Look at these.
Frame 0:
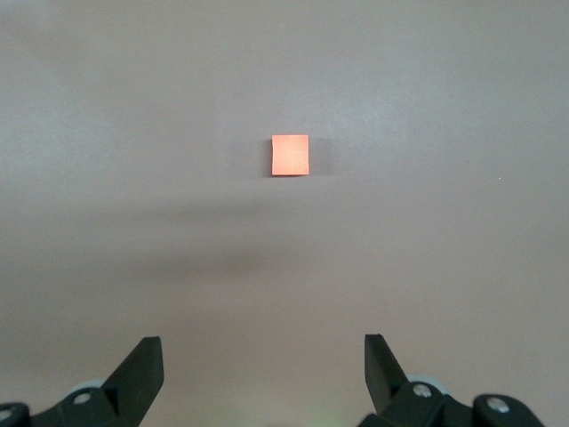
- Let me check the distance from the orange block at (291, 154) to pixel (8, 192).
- The 3D distance between the orange block at (291, 154) and pixel (8, 192) comes to 52.4 centimeters.
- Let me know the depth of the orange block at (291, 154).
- In this image, the depth of the orange block at (291, 154) is roughly 56.6 centimeters.
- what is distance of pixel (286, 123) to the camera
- Pixel (286, 123) sits 59.6 centimeters from the camera.
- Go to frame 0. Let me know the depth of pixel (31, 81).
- From the look of it, pixel (31, 81) is 59.0 centimeters from the camera.
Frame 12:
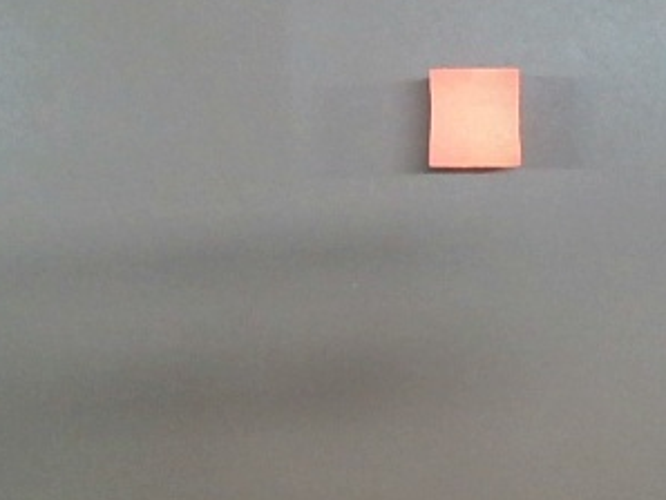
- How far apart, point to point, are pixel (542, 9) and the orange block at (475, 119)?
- The vector from pixel (542, 9) to the orange block at (475, 119) has a length of 9.6 centimeters.
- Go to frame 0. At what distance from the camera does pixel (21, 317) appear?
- Relative to the camera, pixel (21, 317) sits at a depth of 66.7 centimeters.
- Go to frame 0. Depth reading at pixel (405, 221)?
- The range from the camera to pixel (405, 221) is 62.1 centimeters.
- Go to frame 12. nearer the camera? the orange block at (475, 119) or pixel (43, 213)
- Measured from the camera, the closer of the orange block at (475, 119) and pixel (43, 213) is the orange block at (475, 119).
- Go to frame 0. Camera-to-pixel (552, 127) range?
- The distance between the lens and pixel (552, 127) is 58.6 centimeters.
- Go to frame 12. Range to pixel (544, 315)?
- Looking through the camera, pixel (544, 315) is about 61.7 centimeters away.
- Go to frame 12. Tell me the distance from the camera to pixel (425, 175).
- Seen from the camera, pixel (425, 175) lies at a depth of 61.6 centimeters.
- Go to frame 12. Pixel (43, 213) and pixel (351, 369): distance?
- Pixel (43, 213) and pixel (351, 369) sit about 25.2 centimeters from each other.
